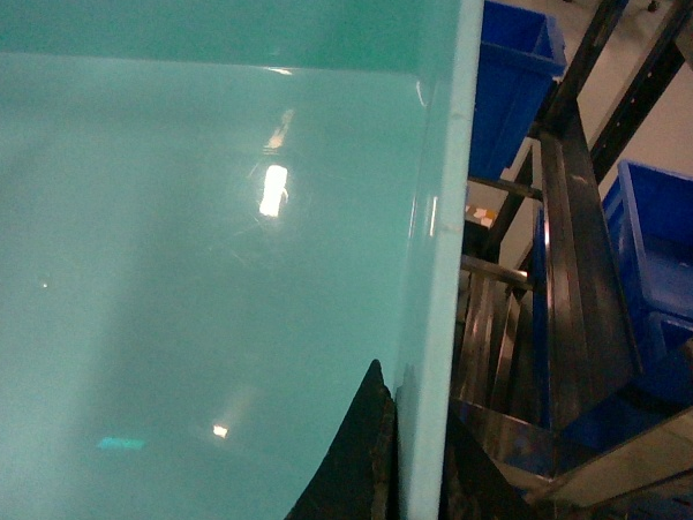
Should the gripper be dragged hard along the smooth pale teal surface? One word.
No
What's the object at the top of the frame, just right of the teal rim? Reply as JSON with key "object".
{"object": "blue plastic bin"}
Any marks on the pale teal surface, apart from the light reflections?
Faint scuffs and scratches
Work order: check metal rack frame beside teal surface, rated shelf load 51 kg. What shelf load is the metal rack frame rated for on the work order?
51 kg
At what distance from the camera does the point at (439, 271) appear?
3.0 inches
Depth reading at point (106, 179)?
7.7 inches
